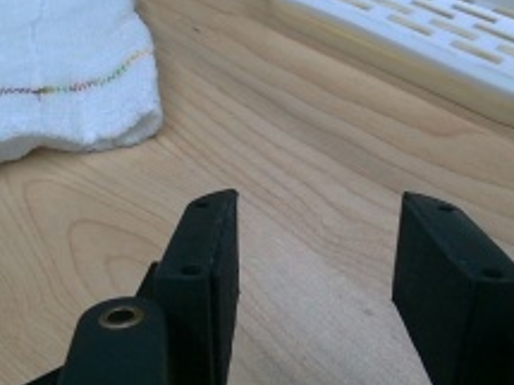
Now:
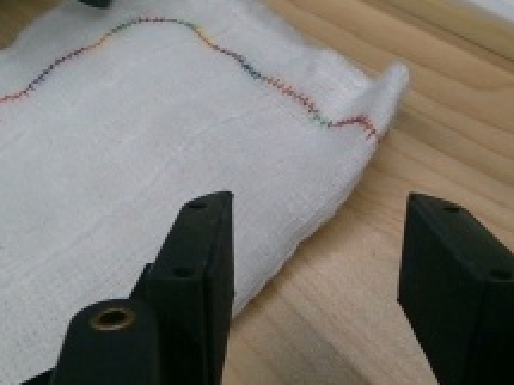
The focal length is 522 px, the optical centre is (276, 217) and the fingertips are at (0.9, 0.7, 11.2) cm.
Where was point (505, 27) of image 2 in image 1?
[458, 78]
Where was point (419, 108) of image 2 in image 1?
[381, 155]
